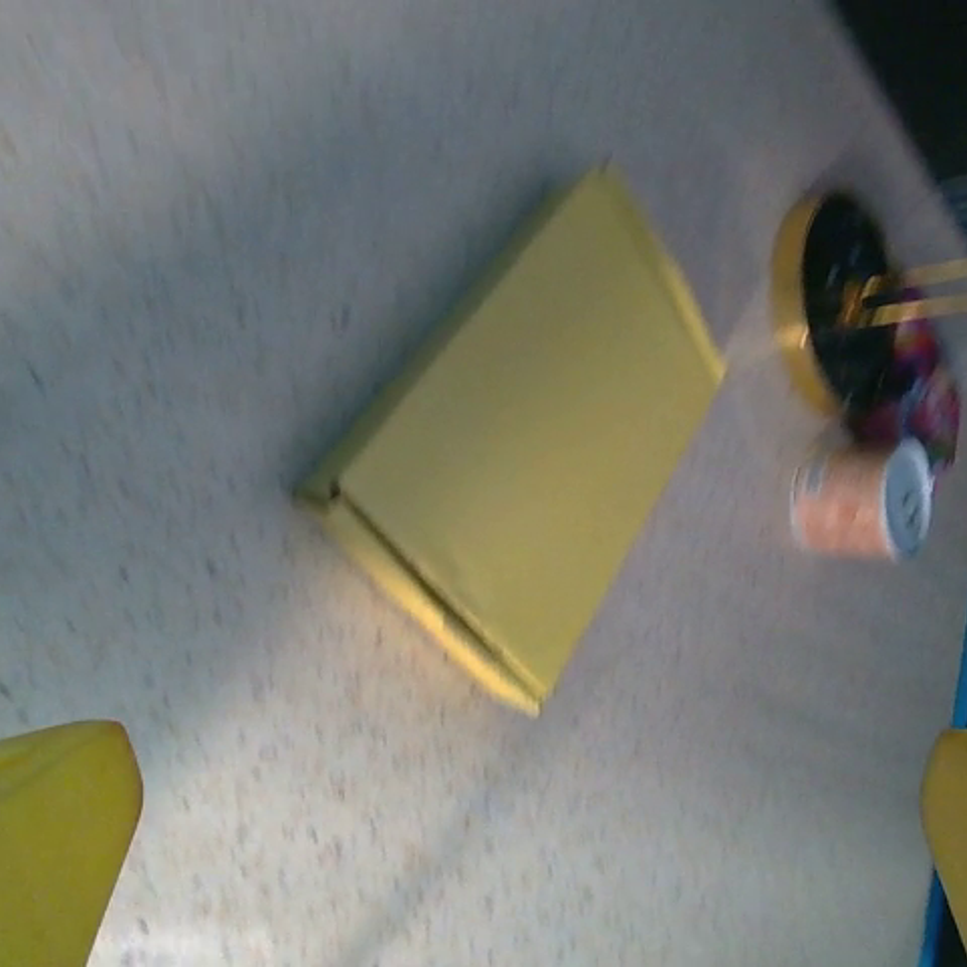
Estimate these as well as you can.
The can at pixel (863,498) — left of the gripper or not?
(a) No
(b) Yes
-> a
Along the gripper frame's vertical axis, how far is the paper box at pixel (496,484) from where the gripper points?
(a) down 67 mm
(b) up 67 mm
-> a
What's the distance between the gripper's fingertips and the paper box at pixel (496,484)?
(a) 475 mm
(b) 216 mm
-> b
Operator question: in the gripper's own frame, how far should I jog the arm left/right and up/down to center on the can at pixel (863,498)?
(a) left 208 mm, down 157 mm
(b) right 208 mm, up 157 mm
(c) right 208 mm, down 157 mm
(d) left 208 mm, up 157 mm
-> c
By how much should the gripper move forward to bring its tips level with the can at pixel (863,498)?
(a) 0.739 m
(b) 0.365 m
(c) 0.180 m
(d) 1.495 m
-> b
